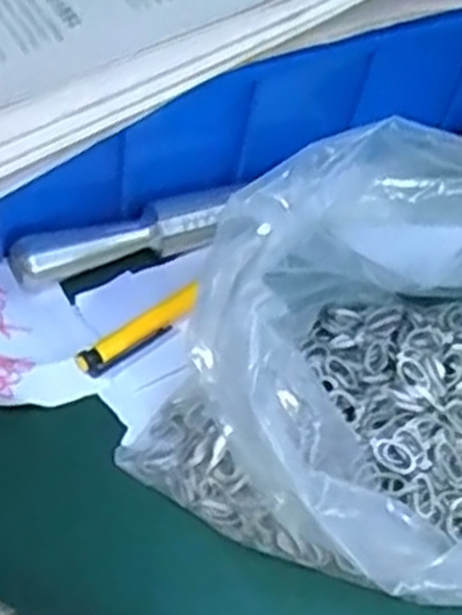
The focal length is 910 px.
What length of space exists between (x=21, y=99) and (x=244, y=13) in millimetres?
82

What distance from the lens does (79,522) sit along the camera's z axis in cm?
31.8

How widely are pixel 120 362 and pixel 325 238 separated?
0.306ft

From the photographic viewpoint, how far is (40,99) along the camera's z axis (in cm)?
28.8

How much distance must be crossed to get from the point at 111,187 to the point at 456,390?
16.0 cm

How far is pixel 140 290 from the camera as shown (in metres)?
0.388

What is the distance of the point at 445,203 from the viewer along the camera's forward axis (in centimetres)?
32.6

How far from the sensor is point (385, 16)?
33.9 centimetres

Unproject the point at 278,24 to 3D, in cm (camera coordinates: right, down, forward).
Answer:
(1.5, -9.5, 31.4)

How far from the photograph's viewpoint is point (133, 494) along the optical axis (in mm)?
326

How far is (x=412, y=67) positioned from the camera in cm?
40.0

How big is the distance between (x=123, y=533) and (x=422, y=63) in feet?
0.767

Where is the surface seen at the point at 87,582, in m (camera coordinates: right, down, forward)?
(-0.050, 0.095, 0.307)

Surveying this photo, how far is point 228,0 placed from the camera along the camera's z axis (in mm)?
319

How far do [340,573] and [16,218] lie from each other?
18.6 centimetres

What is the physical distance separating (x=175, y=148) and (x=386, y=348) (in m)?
0.126

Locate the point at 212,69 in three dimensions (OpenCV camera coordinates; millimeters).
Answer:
(-7, -79, 309)

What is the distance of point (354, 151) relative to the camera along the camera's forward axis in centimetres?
31.6
